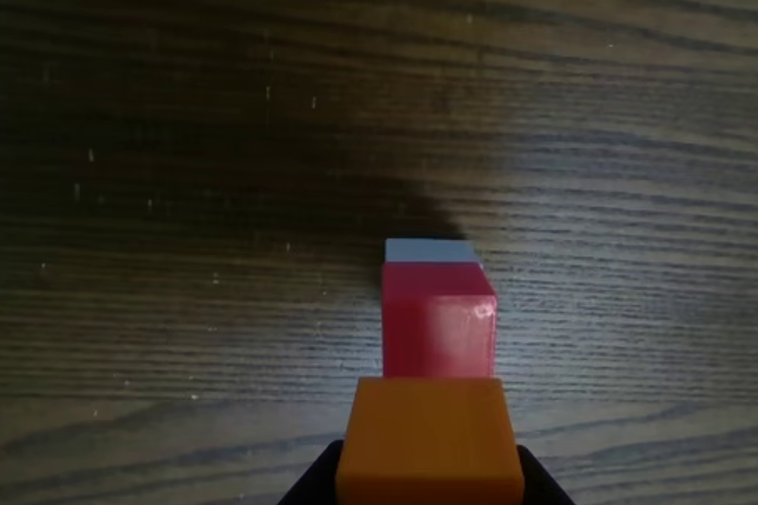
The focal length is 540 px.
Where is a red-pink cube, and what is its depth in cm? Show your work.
Location: (440, 322)
Opposite edges: (382, 320), (493, 320)
Span in the image = 493 - 382 = 111 px
Real span ≈ 2.5 cm
Distance from the camera = focal length * real span / span in the image = 540 * 2.5 / 111 = 12.2 cm
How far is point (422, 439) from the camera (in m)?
0.082
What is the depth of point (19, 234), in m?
0.158
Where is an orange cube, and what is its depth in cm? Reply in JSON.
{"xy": [432, 459], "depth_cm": 7.9}
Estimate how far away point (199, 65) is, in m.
0.148
